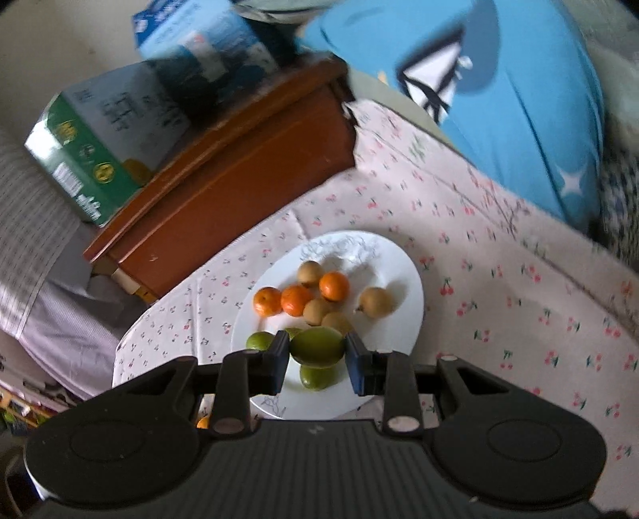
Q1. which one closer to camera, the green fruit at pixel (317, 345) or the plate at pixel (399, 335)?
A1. green fruit

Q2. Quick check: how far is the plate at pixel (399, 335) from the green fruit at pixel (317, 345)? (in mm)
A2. 114

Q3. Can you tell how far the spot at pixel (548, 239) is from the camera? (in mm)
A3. 147

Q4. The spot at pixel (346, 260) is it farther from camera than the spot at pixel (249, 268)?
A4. nope

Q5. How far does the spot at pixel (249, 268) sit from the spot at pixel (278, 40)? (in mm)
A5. 428

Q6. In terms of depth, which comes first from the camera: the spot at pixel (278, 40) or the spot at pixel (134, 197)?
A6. spot at pixel (134, 197)

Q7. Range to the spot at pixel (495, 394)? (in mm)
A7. 61

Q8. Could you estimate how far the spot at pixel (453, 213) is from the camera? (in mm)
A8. 254

